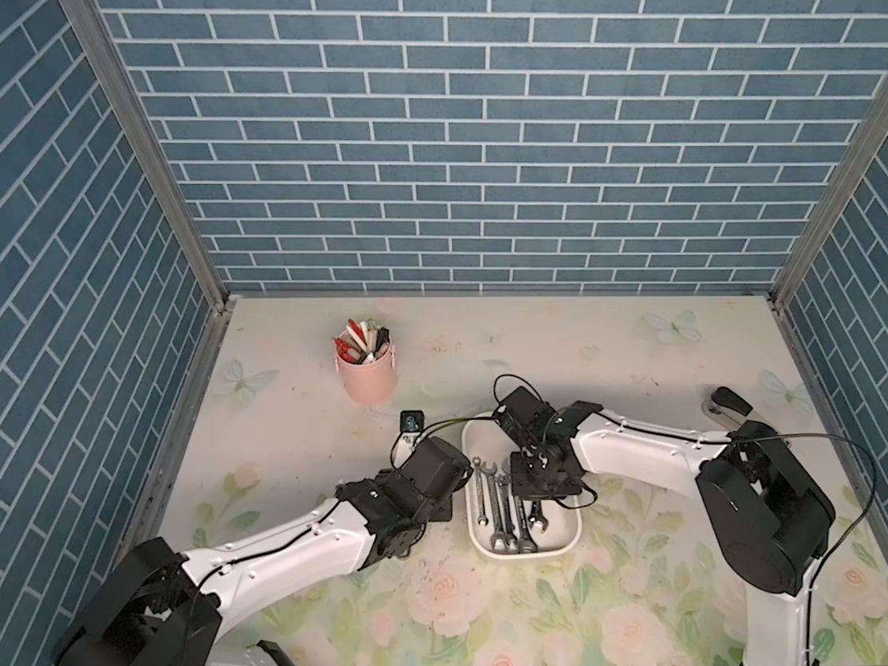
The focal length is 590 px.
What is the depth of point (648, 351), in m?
1.150
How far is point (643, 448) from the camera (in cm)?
61.1
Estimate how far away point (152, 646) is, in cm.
42.0
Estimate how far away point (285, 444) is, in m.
1.011
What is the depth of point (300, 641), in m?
0.814
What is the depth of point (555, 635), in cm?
82.3
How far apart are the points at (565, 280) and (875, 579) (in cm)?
73.0
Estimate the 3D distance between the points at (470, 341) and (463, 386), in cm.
10.7
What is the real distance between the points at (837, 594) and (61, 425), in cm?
110.9
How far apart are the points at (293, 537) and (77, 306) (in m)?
0.547
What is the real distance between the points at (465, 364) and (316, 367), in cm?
28.1
